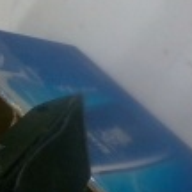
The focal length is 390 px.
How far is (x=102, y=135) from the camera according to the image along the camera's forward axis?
0.255 meters

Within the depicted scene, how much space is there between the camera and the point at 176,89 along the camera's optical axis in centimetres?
35.3

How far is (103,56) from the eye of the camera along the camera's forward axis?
38.8 cm

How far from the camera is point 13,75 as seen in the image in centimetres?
25.5

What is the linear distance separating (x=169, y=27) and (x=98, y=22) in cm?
7.4

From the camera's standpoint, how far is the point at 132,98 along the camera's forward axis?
1.202 feet

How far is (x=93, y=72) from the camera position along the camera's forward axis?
0.360 m

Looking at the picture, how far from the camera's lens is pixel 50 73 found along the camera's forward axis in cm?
29.3

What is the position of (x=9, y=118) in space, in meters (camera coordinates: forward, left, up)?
(0.402, 0.078, -0.021)

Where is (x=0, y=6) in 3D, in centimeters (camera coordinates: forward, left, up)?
(44.7, 9.6, 9.6)

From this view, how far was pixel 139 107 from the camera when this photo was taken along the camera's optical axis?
13.94 inches

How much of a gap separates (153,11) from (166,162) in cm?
15.3

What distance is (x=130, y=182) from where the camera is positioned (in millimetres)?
225

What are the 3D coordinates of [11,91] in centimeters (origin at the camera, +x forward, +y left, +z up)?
(23.4, 4.5, 0.3)
